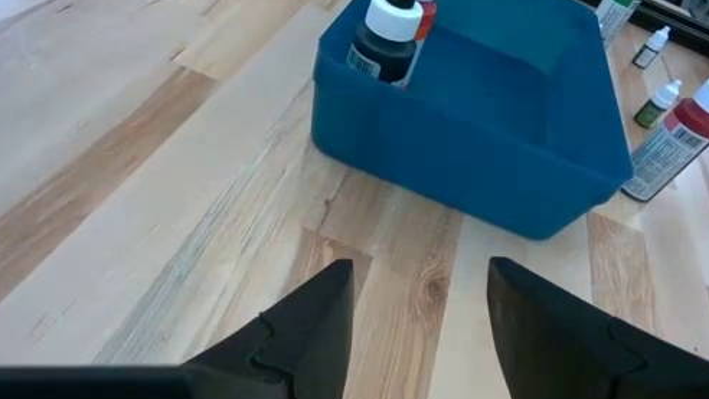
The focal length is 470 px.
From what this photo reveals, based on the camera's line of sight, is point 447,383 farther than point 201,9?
No

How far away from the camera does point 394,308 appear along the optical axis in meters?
0.234

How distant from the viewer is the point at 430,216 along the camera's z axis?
28.3 cm

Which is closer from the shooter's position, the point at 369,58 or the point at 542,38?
the point at 369,58

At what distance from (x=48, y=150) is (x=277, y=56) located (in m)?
0.166

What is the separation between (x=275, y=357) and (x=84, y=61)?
29.8 cm

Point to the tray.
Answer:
[496, 124]

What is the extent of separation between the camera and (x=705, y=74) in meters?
0.586

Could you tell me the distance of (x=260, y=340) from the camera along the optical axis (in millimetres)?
68

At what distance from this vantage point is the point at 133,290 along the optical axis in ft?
0.680

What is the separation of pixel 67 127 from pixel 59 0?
0.128m

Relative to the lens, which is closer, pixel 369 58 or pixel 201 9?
pixel 369 58

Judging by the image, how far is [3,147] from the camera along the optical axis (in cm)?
23.8

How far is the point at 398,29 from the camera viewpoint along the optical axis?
0.763 ft

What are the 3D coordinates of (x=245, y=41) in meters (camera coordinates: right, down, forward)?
(-0.081, -0.118, 0.353)

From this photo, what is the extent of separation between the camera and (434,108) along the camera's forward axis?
0.239 m

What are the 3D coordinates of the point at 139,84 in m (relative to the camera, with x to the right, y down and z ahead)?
(-0.131, -0.070, 0.292)

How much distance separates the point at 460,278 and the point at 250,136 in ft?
0.495
